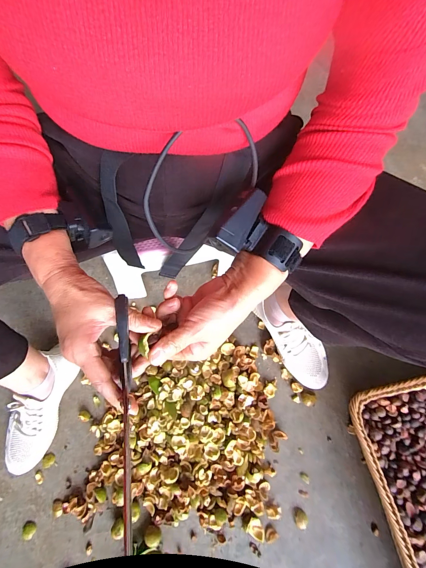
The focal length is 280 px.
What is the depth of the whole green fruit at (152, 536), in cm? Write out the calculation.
Opposite edges: (152, 524), (152, 548)
Actual size ≈ 4.4 cm
Size in the image = 548 - 524 = 24 px
Depth = focal length · actual size / size in the image = 280 · 4.4 / 24 = 51.3 cm
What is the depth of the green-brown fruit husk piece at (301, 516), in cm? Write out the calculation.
Opposite edges: (297, 506), (303, 530)
Actual size ≈ 4.7 cm
Size in the image = √((303 - 297)² + (530 - 506)²) = 25 px
Depth = focal length · actual size / size in the image = 280 · 4.7 / 25 = 52.6 cm
